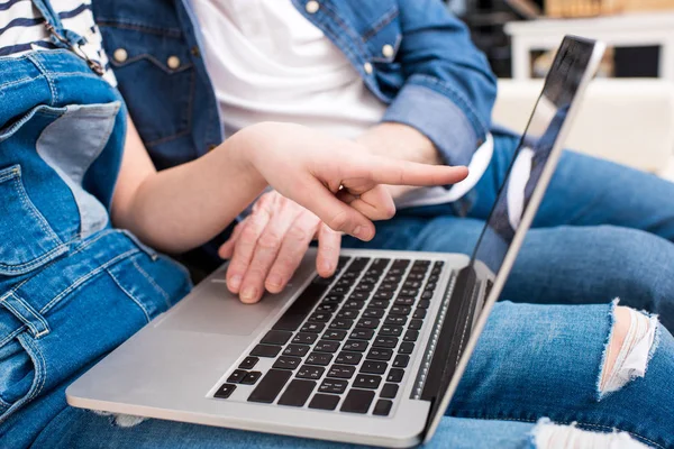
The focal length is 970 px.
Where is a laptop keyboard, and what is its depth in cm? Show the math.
Location: (343, 339)
Edges: (217, 397), (442, 269)
Size in the image = √((442 - 217)² + (397 - 269)²) = 259 px
Physical size ≈ 17.8 cm
Depth = focal length × physical size / size in the image = 970 × 17.8 / 259 = 66.7 cm
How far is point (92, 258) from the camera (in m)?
0.710
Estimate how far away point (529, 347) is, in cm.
68.3
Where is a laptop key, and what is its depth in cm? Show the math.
Location: (300, 308)
Edges: (280, 329), (321, 285)
Size in the image = √((321 - 280)² + (329 - 285)²) = 60 px
Physical size ≈ 4.5 cm
Depth = focal length × physical size / size in the image = 970 × 4.5 / 60 = 72.8 cm
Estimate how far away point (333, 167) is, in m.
0.629
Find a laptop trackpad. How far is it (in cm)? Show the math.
Location: (219, 311)
Edges: (156, 324), (291, 296)
Size in the image = √((291 - 156)² + (324 - 296)²) = 138 px
Physical size ≈ 10.3 cm
Depth = focal length × physical size / size in the image = 970 × 10.3 / 138 = 72.4 cm
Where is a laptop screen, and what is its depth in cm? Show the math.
Location: (533, 152)
Edges: (485, 264), (580, 42)
Size in the image = √((580 - 485)² + (264 - 42)²) = 241 px
Physical size ≈ 16.1 cm
Depth = focal length × physical size / size in the image = 970 × 16.1 / 241 = 64.8 cm
